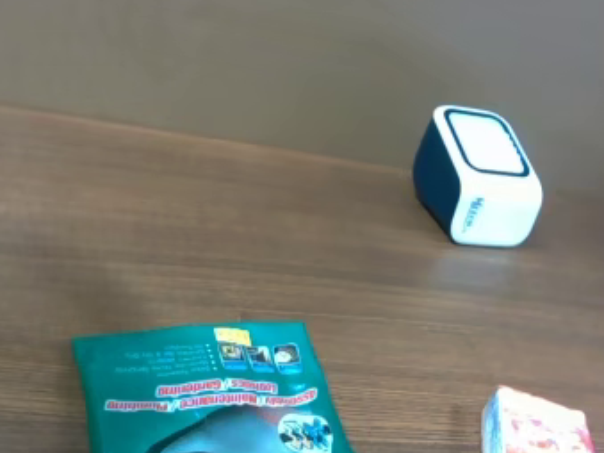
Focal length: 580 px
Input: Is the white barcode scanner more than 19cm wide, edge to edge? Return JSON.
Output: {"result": false}
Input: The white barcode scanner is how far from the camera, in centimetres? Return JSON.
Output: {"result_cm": 50.5}
